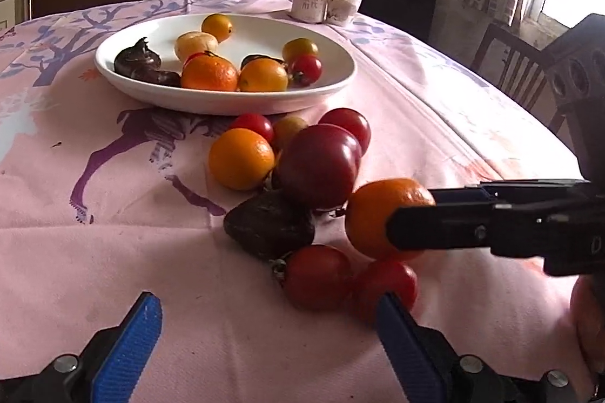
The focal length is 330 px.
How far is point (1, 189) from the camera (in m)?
0.170
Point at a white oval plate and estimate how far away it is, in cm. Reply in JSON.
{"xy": [164, 94], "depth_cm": 21.2}
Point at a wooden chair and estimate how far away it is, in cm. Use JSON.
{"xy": [511, 62], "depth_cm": 73.6}
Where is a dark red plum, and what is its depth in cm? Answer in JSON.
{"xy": [319, 167], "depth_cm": 14.3}
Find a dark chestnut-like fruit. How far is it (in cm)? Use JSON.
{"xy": [269, 226], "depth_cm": 15.0}
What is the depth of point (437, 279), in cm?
16.0
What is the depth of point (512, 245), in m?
0.096
